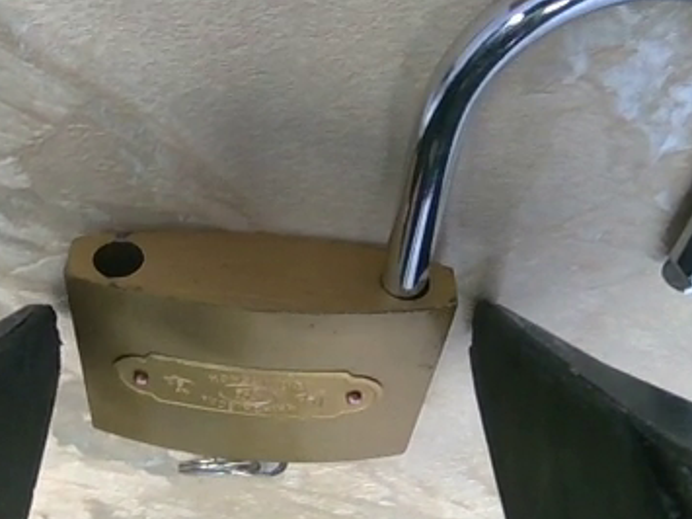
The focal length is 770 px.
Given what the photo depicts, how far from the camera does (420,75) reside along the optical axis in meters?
0.11

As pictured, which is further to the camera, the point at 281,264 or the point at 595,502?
the point at 281,264

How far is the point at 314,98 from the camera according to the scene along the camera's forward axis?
11.5 cm

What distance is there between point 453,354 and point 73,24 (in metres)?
0.10

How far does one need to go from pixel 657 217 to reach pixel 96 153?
3.72 inches

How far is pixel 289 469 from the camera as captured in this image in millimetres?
198

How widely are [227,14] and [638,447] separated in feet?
0.24

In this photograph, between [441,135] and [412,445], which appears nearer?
[441,135]

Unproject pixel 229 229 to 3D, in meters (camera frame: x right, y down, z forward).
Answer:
(-0.021, -0.005, 0.135)

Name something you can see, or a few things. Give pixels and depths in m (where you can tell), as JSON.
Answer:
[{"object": "brass padlock", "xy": [256, 371], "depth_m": 0.137}, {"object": "small silver key", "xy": [227, 467]}]

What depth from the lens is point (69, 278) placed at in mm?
129

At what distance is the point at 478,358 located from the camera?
0.15 metres

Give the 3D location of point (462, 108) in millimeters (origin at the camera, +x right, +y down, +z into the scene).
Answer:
(17, -22, 111)

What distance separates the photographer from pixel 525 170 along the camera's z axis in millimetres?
126

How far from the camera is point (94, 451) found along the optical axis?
19.2 cm

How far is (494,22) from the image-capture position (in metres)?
0.10

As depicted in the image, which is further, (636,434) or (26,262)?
(26,262)
